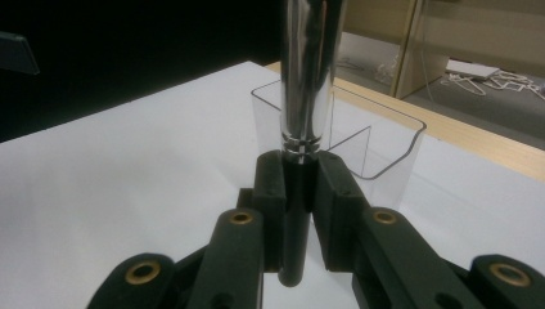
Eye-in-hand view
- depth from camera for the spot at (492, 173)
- 29.3 centimetres.
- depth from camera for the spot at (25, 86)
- 40.4 centimetres.
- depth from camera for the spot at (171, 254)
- 23.7 centimetres.
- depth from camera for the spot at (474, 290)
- 5.5 centimetres.
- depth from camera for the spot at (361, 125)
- 23.6 centimetres.
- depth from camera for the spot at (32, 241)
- 25.6 centimetres.
